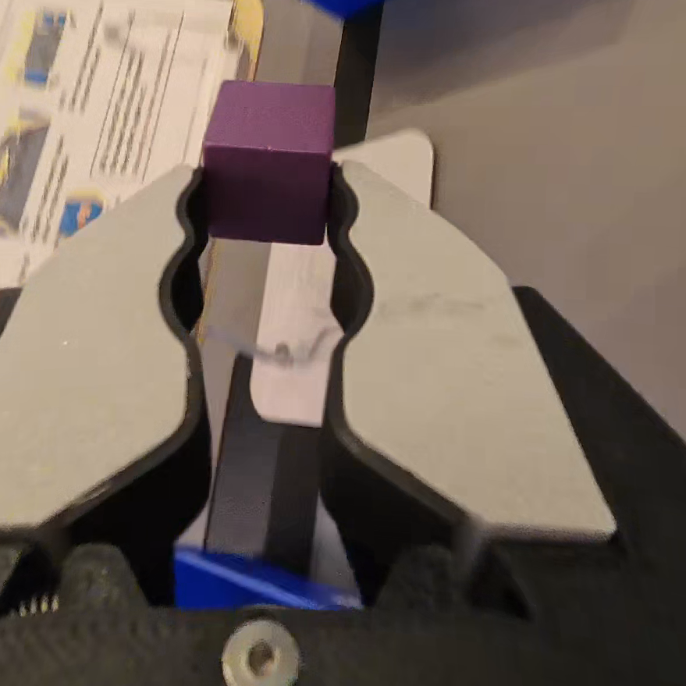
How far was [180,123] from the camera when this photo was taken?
36.1 centimetres

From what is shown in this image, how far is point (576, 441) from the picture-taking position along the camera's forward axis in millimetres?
78

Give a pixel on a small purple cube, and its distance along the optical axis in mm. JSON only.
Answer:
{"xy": [268, 172], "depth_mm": 116}

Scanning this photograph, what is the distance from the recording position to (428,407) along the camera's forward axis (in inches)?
3.11

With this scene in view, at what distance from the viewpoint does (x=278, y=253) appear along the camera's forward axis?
1.822 feet

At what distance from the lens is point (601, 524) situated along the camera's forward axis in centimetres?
7.1

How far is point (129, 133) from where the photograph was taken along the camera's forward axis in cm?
35.8

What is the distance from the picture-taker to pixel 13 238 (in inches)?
13.58

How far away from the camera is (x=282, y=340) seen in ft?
1.73
